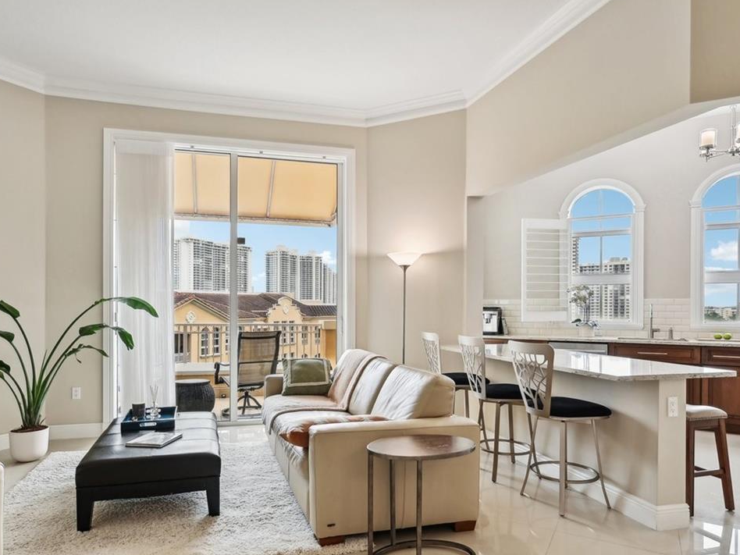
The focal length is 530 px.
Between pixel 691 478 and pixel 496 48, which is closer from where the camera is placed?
pixel 691 478

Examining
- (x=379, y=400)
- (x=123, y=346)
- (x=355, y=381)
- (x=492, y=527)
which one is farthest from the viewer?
(x=123, y=346)

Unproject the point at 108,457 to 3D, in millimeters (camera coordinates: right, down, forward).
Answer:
(-1467, 1013, 2823)

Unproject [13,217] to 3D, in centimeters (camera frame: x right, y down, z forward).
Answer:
(-318, -53, 456)

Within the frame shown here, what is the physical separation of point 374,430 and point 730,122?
5443 mm

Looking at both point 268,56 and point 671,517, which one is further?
point 268,56

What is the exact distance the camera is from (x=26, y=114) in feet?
15.5

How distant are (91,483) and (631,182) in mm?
6211

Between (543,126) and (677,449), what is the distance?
2524mm

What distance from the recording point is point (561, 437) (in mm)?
3257

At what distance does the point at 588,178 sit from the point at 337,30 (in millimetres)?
3802

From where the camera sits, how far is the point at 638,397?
3.19m

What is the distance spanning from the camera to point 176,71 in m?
4.82

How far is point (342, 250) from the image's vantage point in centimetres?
575

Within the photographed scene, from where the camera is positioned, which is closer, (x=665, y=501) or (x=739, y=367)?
(x=665, y=501)

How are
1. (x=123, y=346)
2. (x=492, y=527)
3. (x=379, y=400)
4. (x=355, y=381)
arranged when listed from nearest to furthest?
(x=492, y=527)
(x=379, y=400)
(x=355, y=381)
(x=123, y=346)

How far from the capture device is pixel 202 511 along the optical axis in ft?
10.2

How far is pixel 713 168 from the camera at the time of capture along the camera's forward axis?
605 centimetres

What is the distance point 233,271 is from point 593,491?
12.5ft

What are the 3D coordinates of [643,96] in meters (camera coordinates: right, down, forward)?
(1.64, -1.08, 3.39)

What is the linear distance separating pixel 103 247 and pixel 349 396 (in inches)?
111

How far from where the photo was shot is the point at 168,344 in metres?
5.10

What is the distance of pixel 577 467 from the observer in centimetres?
358
